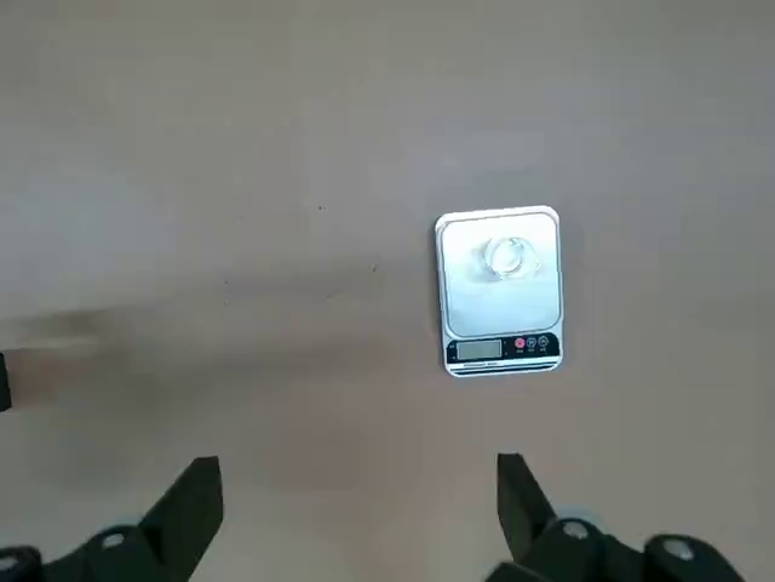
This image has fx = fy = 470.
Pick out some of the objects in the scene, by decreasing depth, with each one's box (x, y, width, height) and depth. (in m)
black plastic part: [0, 353, 12, 59]; 0.619 m
silver digital scale: [436, 206, 127, 170]; 0.555 m
clear round glass object: [482, 238, 58, 41]; 0.548 m

